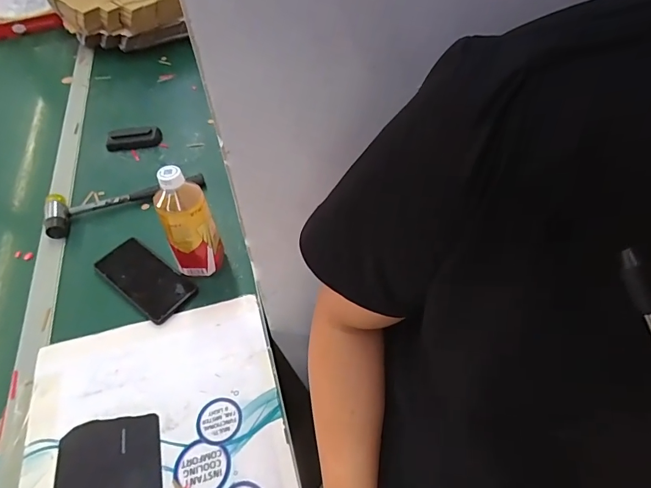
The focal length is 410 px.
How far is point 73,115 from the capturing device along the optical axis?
0.925 metres

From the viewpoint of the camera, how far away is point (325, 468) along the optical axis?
394 millimetres

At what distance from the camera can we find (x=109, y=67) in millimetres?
1040

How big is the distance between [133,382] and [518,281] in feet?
1.629

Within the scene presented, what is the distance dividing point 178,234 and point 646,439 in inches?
20.67

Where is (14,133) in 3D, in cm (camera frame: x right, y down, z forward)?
(-90.8, -32.3, 118.4)

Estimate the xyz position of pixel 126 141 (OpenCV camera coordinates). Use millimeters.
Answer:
(-407, -210, 831)

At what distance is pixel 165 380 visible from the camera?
54.0 centimetres

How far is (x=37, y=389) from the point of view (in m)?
0.530

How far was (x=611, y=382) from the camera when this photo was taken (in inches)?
9.49

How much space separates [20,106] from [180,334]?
1087 millimetres

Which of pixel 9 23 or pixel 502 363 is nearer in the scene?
pixel 502 363

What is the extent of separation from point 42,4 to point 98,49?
1.087 feet

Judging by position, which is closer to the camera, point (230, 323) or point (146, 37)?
point (230, 323)

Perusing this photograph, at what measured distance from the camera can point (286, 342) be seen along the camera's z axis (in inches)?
24.83

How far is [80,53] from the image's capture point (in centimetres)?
108.0

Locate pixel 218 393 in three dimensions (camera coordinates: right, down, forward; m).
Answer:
(-0.140, 0.196, 0.531)

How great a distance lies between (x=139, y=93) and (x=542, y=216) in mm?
989

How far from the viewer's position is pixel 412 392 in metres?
0.327

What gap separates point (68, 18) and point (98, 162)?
0.507 metres

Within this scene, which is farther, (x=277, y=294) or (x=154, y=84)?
(x=154, y=84)

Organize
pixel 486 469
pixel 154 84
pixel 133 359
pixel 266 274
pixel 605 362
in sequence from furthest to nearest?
pixel 154 84 > pixel 133 359 > pixel 266 274 > pixel 486 469 > pixel 605 362

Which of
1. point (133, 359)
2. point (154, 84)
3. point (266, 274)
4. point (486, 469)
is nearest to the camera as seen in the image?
point (486, 469)
